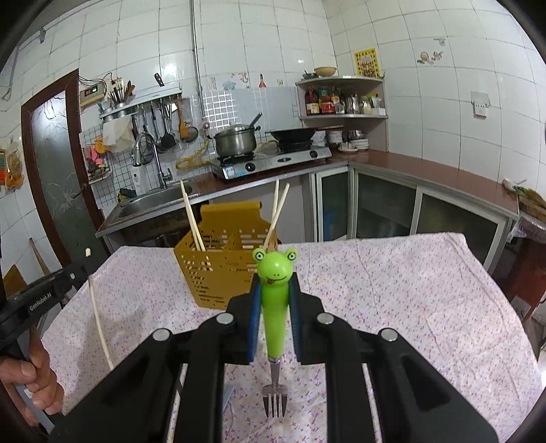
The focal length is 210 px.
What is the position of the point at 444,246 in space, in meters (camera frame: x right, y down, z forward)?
(0.418, 0.056, 0.388)

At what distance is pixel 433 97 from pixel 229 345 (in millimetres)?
1741

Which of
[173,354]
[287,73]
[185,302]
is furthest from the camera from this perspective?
[287,73]

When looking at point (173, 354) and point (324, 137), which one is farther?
point (324, 137)

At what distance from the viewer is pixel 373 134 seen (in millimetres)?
1600

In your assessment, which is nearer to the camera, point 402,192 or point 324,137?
point 402,192

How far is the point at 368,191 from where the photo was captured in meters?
1.273

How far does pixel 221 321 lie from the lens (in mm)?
72

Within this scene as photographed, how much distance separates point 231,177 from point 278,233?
480 millimetres

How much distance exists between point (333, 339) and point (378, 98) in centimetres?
185.3

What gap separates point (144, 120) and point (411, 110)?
76.07 inches

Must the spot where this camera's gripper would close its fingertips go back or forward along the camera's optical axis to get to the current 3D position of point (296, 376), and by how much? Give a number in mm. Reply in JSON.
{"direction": "forward", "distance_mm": 92}

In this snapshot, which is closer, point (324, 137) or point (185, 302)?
point (185, 302)

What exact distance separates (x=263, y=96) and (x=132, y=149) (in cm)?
106.4

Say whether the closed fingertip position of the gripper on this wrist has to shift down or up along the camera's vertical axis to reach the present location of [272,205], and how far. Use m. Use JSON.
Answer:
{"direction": "up", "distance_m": 0.145}

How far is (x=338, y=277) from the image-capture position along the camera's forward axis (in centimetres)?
38.2

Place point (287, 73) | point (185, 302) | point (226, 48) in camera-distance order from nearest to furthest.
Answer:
point (185, 302) < point (226, 48) < point (287, 73)

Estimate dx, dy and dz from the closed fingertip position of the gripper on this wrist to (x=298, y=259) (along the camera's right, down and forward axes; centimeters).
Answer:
(5.3, 4.1, 31.9)

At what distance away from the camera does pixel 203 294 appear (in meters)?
0.334

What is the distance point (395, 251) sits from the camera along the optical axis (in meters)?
0.416

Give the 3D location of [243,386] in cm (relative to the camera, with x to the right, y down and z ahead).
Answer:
(-4.0, 21.4, 21.2)

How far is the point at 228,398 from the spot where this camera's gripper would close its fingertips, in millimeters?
205

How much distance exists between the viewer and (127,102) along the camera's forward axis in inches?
37.93

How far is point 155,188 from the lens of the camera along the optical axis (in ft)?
4.313

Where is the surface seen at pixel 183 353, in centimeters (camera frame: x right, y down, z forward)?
(-3.3, 4.7, 6.1)

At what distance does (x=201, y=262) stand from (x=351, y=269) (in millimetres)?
285

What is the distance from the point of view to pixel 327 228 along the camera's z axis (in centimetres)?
143.9
